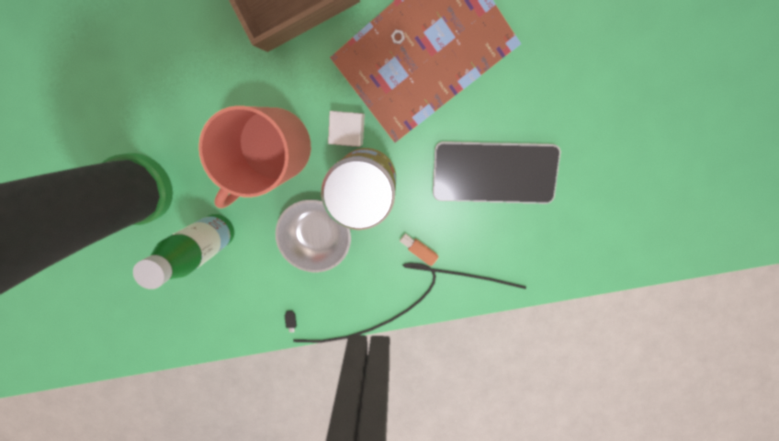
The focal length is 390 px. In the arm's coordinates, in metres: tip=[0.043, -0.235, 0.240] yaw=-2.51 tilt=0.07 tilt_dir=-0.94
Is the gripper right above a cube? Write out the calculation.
Cube: pixel (345, 129)
Spot straight below the gripper: (390, 196)
Offset right in the picture: about -0.053 m
Offset up in the picture: about 0.061 m
Picture right, in the arm's axes = (cos(yaw), sin(yaw)) = (cos(-2.51), sin(-2.51)) = (-0.807, -0.590)
Picture up, in the arm's axes = (-sin(yaw), cos(yaw)) = (0.590, -0.807)
Move = offset right * picture right + offset up * picture up = -0.053 * (-0.807, -0.590) + 0.061 * (0.590, -0.807) = (0.079, -0.018) m
Goal = tip + move = (0.043, -0.235) + (0.079, -0.018) = (0.122, -0.253) m
Distance to move = sqrt(0.079^2 + (-0.018)^2) = 0.081 m
Lined up (within 0.02 m)? 0.081 >= 0.02, so no
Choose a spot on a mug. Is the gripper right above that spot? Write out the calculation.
Mug: pixel (253, 151)
Spot straight below the gripper: (390, 196)
Offset right in the picture: about -0.173 m
Offset up in the picture: about 0.031 m
Picture right, in the arm's axes = (cos(yaw), sin(yaw)) = (cos(-2.51), sin(-2.51)) = (-0.807, -0.590)
Picture up, in the arm's axes = (-sin(yaw), cos(yaw)) = (0.590, -0.807)
Move = offset right * picture right + offset up * picture up = -0.173 * (-0.807, -0.590) + 0.031 * (0.590, -0.807) = (0.158, 0.077) m
Goal = tip + move = (0.043, -0.235) + (0.158, 0.077) = (0.201, -0.158) m
Distance to move = sqrt(0.158^2 + 0.077^2) = 0.176 m
Lined up (within 0.02 m)? 0.176 >= 0.02, so no
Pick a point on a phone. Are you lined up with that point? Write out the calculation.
Phone: pixel (495, 172)
Spot straight below the gripper: (390, 196)
Offset right in the picture: about 0.125 m
Offset up in the picture: about 0.011 m
Picture right, in the arm's axes = (cos(yaw), sin(yaw)) = (cos(-2.51), sin(-2.51)) = (-0.807, -0.590)
Picture up, in the arm's axes = (-sin(yaw), cos(yaw)) = (0.590, -0.807)
Move = offset right * picture right + offset up * picture up = 0.125 * (-0.807, -0.590) + 0.011 * (0.590, -0.807) = (-0.094, -0.083) m
Goal = tip + move = (0.043, -0.235) + (-0.094, -0.083) = (-0.051, -0.318) m
Distance to move = sqrt((-0.094)^2 + (-0.083)^2) = 0.125 m
Lined up (within 0.02 m)? 0.125 >= 0.02, so no
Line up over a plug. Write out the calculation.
Plug: pixel (419, 249)
Spot straight below the gripper: (390, 196)
Offset right in the picture: about 0.035 m
Offset up in the picture: about -0.089 m
Picture right, in the arm's axes = (cos(yaw), sin(yaw)) = (cos(-2.51), sin(-2.51)) = (-0.807, -0.590)
Picture up, in the arm's axes = (-sin(yaw), cos(yaw)) = (0.590, -0.807)
Move = offset right * picture right + offset up * picture up = 0.035 * (-0.807, -0.590) + (-0.089) * (0.590, -0.807) = (-0.081, 0.051) m
Goal = tip + move = (0.043, -0.235) + (-0.081, 0.051) = (-0.038, -0.184) m
Distance to move = sqrt((-0.081)^2 + 0.051^2) = 0.096 m
Lined up already (within 0.02 m)? 0.096 >= 0.02, so no
